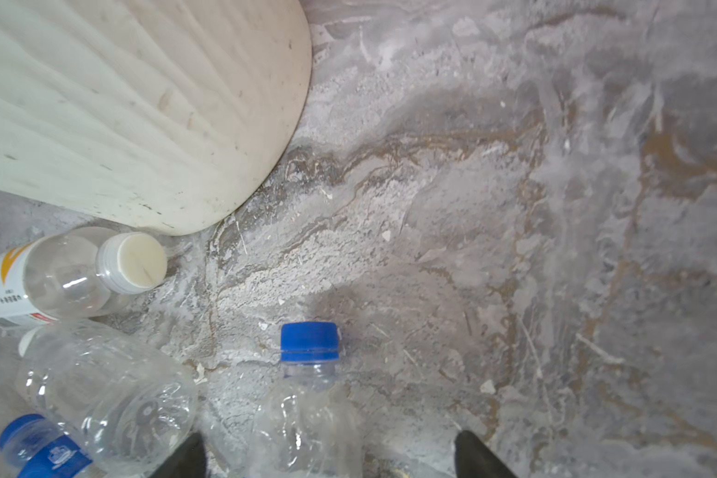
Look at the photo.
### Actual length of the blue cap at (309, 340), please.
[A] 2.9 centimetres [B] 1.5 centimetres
A

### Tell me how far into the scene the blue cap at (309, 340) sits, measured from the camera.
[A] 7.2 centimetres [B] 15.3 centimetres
B

